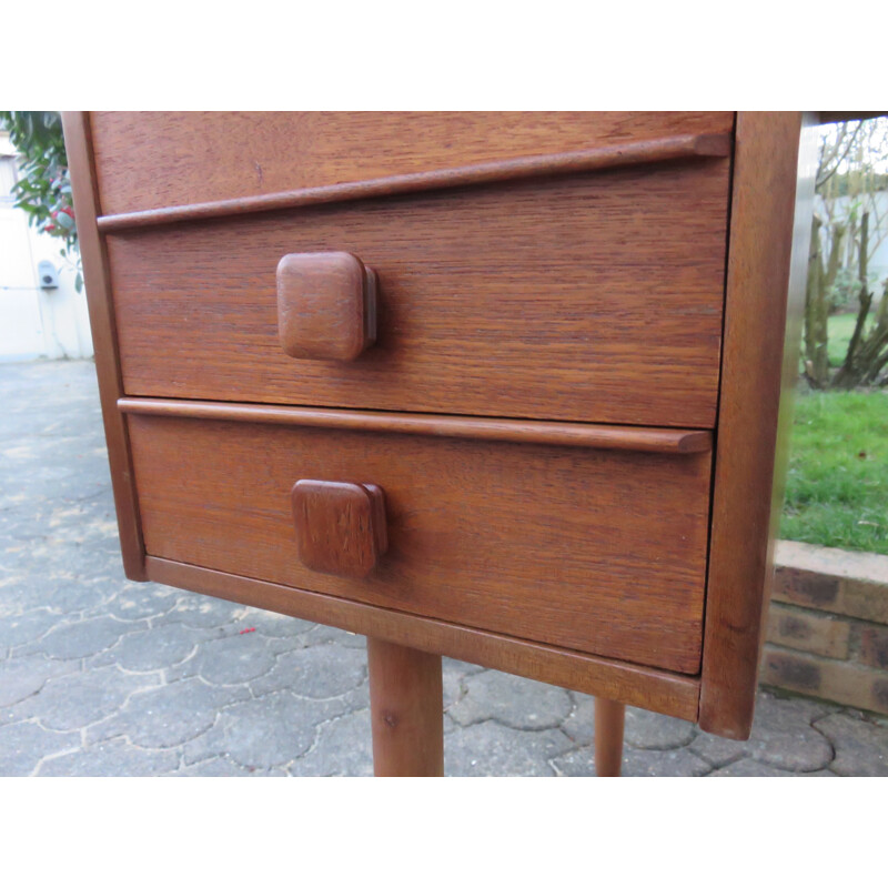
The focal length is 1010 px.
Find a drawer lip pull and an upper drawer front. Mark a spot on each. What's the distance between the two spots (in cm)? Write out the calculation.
Drawer lip pull: pixel (440, 178), depth ~ 50.5 cm
Upper drawer front: pixel (335, 148), depth ~ 53.8 cm
Difference across the image ~ 6.1 cm
Depth difference = 53.8 - 50.5 = 3.3 cm
Distance = sqrt(difference across the image**2 + depth difference**2) = sqrt(6.1**2 + 3.3**2) = 6.9 cm
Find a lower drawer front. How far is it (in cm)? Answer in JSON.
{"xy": [453, 526], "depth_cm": 55.0}
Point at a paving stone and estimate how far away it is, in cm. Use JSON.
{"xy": [264, 730], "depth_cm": 131.4}
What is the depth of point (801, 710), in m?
1.303
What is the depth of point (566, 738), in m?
1.280
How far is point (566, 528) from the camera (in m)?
0.521
